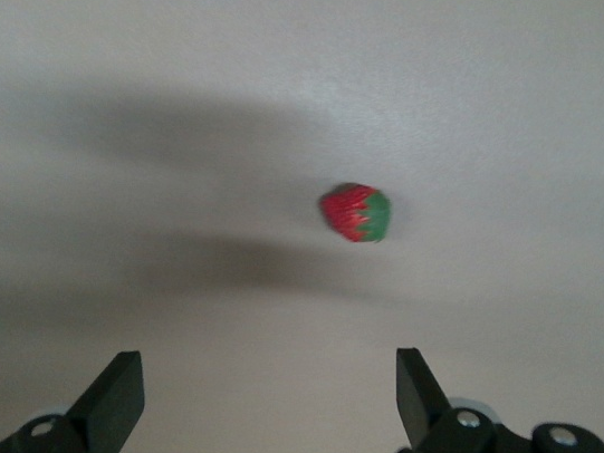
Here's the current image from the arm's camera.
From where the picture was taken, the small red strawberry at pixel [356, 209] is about 22.7 centimetres away.
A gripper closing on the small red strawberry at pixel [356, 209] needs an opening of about 3.6 centimetres.
